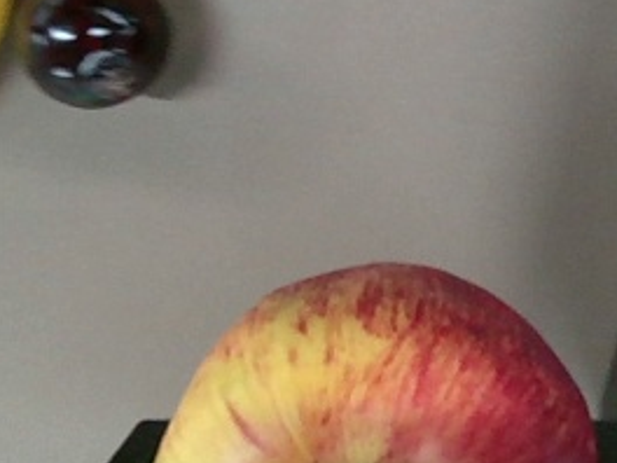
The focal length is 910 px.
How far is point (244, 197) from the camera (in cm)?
43.0
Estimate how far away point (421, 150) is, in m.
0.41
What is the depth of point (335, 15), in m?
0.39
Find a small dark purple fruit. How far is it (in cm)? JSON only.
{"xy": [94, 26], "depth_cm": 35.9}
